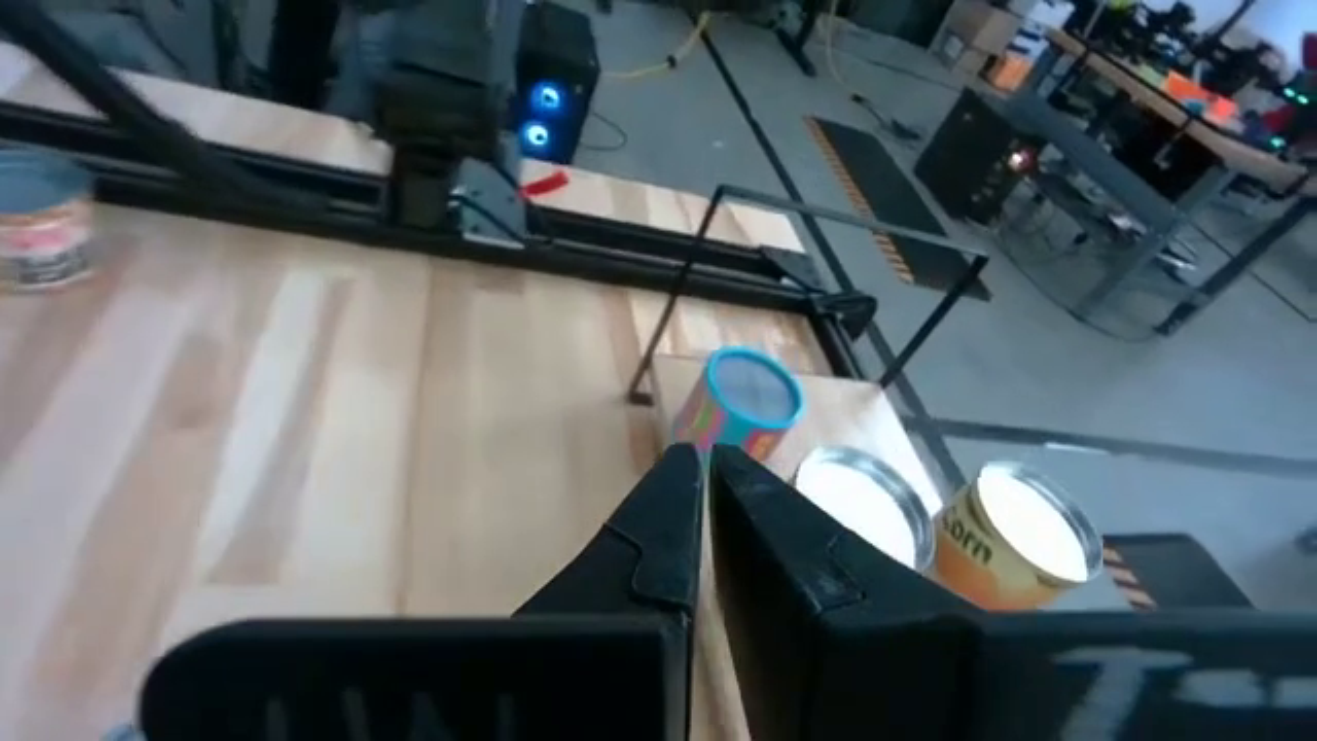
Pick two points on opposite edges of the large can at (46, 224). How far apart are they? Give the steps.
Real span ~ 8.1 cm
Endpoints: (46, 153), (46, 287)
Span in pixels = 287 - 153 = 134 px
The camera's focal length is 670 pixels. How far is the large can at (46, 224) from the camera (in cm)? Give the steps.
Distance from the camera = focal length * real span / span in pixels = 670 * 8.1 / 134 = 40.5 cm
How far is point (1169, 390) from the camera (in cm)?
263.6
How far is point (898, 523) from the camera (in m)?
0.299
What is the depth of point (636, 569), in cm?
6.6
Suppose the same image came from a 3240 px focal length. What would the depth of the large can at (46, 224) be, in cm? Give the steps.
Distance from the camera = focal length * real span / span in pixels = 3240 * 8.1 / 134 = 195.9 cm
